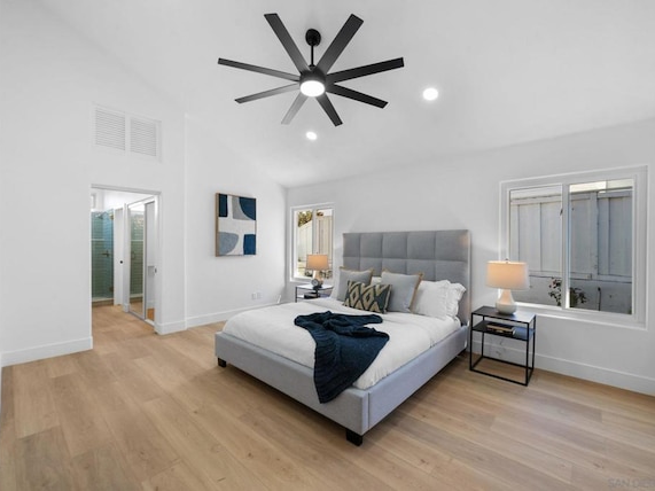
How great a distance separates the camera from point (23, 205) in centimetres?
334

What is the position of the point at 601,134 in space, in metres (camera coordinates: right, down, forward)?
(2.65, -1.07, 3.00)

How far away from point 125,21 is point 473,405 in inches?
203

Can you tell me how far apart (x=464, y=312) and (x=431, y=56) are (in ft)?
9.09

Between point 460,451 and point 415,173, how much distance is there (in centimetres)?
327

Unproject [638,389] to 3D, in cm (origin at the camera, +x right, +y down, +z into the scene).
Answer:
(280, 130, 279)

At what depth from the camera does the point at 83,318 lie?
372cm

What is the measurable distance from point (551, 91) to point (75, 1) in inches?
191

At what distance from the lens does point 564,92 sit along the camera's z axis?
2723 millimetres

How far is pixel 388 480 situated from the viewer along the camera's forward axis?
1.78 m

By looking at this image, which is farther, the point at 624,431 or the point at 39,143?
the point at 39,143

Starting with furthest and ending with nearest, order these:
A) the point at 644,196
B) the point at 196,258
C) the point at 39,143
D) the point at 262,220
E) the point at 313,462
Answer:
the point at 262,220
the point at 196,258
the point at 39,143
the point at 644,196
the point at 313,462

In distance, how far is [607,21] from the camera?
2128 millimetres

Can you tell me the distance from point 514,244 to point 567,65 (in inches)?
75.1

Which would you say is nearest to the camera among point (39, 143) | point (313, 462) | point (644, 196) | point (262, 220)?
point (313, 462)

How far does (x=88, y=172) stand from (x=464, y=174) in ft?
15.1

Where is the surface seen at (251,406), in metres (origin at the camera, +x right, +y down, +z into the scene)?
(-0.62, 1.33, 2.55)

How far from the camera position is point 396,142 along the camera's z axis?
398 cm

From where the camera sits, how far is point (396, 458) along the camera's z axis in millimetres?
1966

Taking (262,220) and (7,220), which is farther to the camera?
(262,220)

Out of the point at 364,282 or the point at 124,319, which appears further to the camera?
the point at 124,319

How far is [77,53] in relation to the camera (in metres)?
3.64

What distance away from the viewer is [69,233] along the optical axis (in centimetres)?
363
